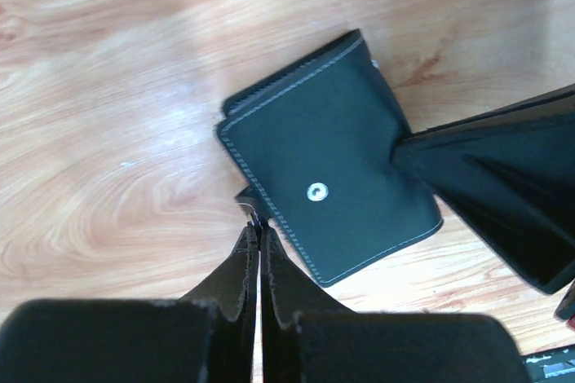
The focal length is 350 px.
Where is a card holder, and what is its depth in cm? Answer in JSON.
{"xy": [312, 129], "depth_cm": 15.8}
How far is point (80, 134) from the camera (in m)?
0.172
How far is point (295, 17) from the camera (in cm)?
15.7
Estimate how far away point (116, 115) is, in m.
0.170
